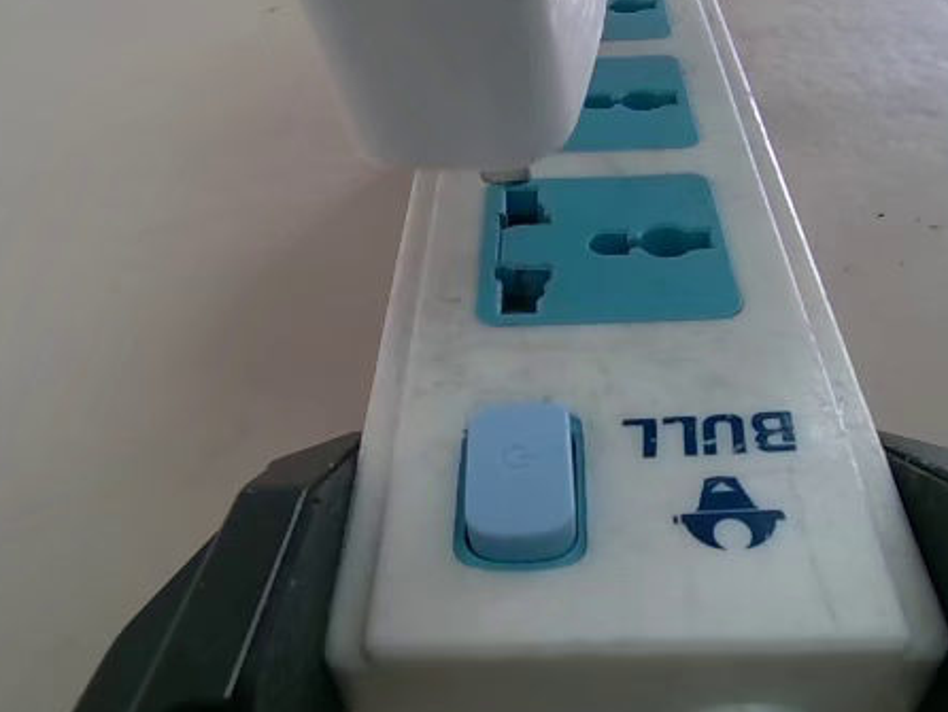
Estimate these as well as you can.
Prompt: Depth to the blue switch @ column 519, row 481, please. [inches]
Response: ~3.3 in

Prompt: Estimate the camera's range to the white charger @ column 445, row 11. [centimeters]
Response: ~7.0 cm

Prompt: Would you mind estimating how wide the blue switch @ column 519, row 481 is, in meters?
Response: ~0.011 m

